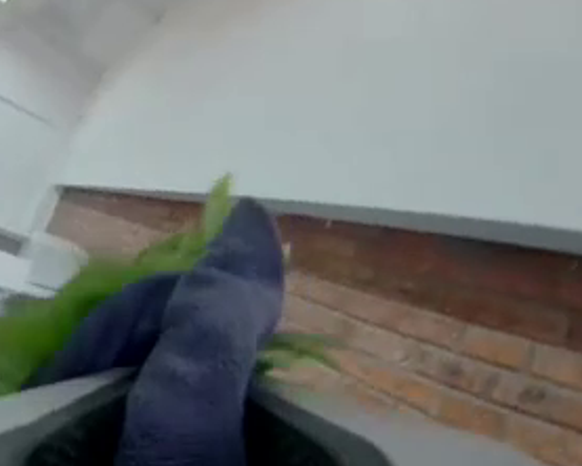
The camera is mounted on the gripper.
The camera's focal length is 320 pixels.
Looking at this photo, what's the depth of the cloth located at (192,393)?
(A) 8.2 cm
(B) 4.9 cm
A
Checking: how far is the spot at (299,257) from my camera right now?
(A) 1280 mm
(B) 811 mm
B
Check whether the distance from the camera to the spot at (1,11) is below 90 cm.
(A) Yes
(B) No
B
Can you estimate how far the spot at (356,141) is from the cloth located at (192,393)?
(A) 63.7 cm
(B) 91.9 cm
A
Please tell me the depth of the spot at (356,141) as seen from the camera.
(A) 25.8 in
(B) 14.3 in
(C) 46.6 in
A
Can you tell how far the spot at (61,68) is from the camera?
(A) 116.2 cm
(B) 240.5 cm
B
